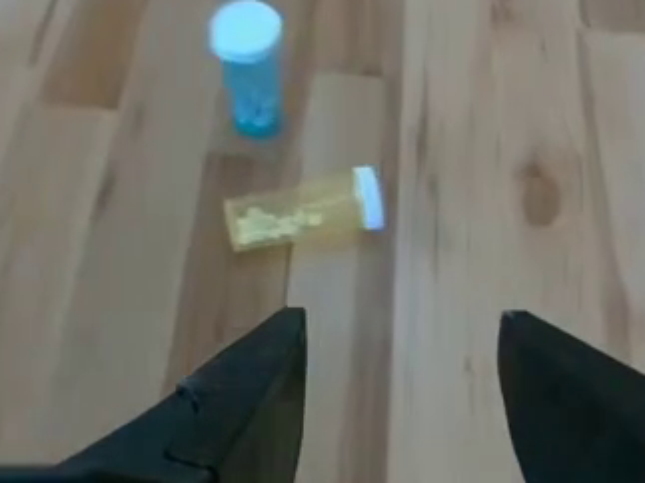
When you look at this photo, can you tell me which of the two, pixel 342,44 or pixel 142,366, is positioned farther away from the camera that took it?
pixel 342,44
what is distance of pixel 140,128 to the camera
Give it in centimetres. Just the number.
30.5
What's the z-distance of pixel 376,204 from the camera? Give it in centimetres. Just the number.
26.7
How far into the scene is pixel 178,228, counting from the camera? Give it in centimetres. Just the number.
28.6
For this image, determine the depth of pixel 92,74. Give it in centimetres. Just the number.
31.7
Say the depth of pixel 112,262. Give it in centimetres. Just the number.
27.9
